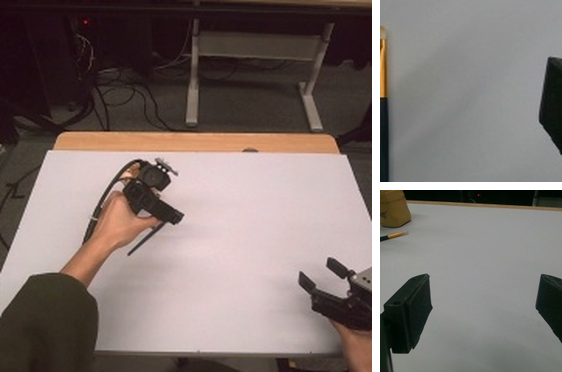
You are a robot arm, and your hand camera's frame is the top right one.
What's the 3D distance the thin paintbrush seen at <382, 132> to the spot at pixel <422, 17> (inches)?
2.9 inches
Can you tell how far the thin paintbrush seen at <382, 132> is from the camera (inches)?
6.7 inches
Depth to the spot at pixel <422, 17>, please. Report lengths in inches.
7.4 inches
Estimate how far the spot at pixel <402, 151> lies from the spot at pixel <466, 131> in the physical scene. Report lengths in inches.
1.5 inches
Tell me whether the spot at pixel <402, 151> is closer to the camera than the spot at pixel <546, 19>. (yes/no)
yes
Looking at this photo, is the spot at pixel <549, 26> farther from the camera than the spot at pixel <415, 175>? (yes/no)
yes
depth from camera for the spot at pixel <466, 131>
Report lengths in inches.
7.3 inches
